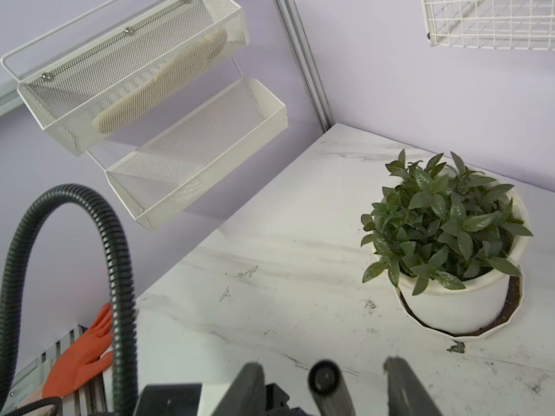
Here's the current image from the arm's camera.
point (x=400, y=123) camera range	636 mm
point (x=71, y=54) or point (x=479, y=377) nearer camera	point (x=479, y=377)
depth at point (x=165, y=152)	657 mm
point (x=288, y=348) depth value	484 mm
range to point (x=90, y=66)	561 mm
